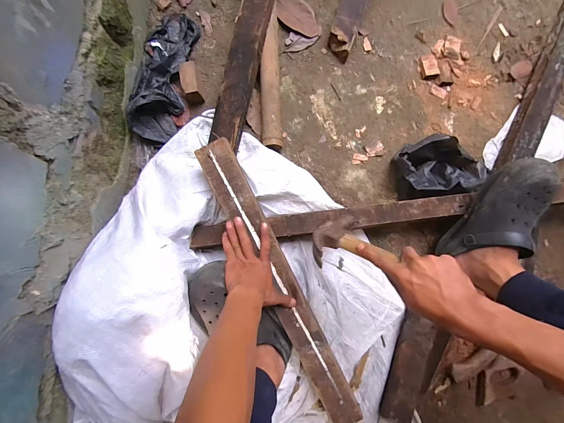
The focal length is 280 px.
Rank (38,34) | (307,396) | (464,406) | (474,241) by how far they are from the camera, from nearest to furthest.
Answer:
(38,34)
(474,241)
(307,396)
(464,406)

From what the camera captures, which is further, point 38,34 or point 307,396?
point 307,396

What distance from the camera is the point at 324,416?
609mm

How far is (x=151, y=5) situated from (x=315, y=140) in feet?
1.664

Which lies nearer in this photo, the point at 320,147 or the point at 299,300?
the point at 299,300

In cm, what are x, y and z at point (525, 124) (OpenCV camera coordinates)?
(57.3, -20.4, 64.6)

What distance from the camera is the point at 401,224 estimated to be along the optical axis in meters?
0.658

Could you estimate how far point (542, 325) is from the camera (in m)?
0.292

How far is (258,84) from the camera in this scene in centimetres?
65.3

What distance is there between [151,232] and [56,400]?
13.31 inches

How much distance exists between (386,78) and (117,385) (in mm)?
837

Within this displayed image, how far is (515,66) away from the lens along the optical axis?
0.701m

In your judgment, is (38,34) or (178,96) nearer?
(38,34)

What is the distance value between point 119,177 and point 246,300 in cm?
41.3

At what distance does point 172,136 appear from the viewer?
0.629 m

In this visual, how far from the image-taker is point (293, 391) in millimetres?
594

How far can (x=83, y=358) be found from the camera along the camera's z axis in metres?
0.424

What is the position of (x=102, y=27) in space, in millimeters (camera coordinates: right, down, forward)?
(-347, -357, 537)

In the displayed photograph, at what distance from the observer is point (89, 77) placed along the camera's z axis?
520 millimetres

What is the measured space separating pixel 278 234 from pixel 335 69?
43.7 centimetres

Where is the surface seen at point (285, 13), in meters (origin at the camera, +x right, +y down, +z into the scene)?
(0.010, -0.484, 0.674)

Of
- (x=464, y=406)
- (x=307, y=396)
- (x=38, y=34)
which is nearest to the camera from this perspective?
(x=38, y=34)

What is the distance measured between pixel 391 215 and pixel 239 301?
0.354m
